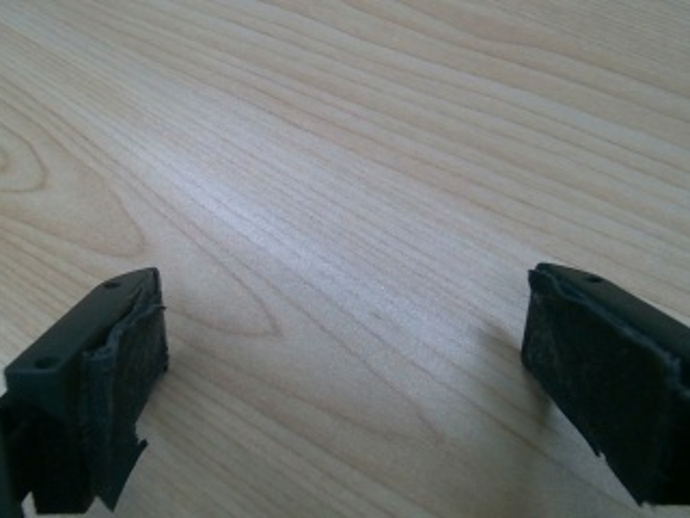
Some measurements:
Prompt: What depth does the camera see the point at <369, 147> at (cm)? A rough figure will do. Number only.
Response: 14

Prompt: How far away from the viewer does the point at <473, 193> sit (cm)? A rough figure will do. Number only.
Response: 13

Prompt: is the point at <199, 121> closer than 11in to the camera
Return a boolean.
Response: True

